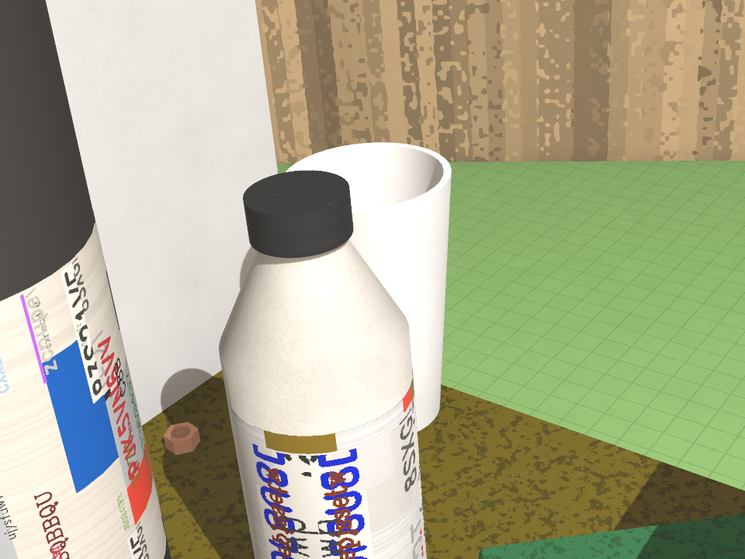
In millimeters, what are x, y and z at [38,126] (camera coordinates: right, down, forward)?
(-81, -37, 265)

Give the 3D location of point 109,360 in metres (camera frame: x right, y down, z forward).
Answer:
(-0.073, 0.023, 0.306)

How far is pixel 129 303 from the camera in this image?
0.459 metres

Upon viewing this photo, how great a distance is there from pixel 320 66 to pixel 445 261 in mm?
2447

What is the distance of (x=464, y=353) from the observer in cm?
207.9

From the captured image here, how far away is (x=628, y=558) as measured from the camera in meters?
0.339

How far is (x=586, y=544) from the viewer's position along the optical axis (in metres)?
0.346

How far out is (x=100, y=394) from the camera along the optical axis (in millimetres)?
302

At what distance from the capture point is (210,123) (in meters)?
0.472

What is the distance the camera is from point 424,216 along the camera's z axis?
0.409 m

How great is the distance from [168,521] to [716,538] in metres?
0.205

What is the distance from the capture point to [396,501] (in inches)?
13.21

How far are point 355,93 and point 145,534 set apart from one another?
2566 millimetres

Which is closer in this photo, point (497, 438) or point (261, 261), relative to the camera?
point (261, 261)

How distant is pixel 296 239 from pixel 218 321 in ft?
0.716

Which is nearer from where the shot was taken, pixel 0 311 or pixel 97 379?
pixel 0 311

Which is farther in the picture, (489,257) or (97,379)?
(489,257)
